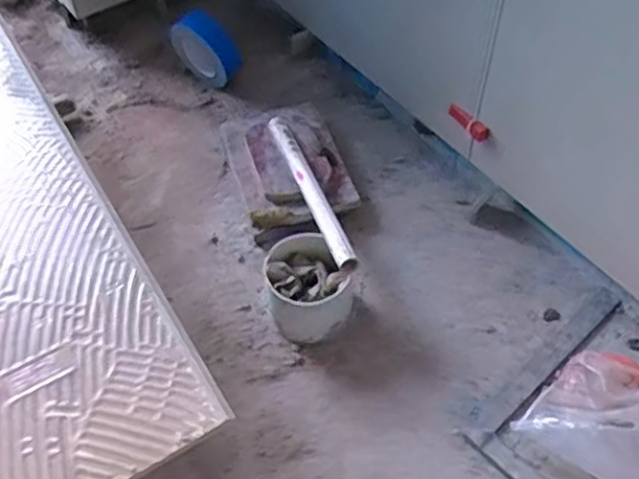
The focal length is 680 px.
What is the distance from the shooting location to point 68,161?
59.4 cm

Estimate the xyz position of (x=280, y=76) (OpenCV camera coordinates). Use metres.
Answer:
(-0.067, -0.278, 1.156)

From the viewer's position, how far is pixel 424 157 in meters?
1.072

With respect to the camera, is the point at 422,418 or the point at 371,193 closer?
the point at 422,418

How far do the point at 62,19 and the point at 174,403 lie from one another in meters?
1.151

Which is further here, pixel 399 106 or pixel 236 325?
pixel 399 106

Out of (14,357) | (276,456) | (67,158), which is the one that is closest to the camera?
(14,357)

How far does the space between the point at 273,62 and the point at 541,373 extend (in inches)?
26.94

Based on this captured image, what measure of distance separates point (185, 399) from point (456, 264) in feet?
1.882

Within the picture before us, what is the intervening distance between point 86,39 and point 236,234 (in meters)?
0.590

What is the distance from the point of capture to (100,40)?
1292mm

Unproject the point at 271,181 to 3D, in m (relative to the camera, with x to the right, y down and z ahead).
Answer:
(-0.070, -0.084, 0.986)

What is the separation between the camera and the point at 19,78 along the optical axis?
64.1 centimetres

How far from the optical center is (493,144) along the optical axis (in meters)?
0.939

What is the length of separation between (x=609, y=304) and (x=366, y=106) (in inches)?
19.10

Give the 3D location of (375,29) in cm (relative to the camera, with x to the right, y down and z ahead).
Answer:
(9.0, -34.1, 110.1)

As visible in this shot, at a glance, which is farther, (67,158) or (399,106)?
(399,106)

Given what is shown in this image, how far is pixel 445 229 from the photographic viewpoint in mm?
979

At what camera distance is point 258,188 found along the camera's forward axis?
97.6cm

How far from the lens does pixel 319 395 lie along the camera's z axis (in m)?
0.833

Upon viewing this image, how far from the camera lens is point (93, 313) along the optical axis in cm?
48.8

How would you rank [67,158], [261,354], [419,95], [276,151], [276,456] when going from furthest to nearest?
[419,95] → [276,151] → [261,354] → [276,456] → [67,158]
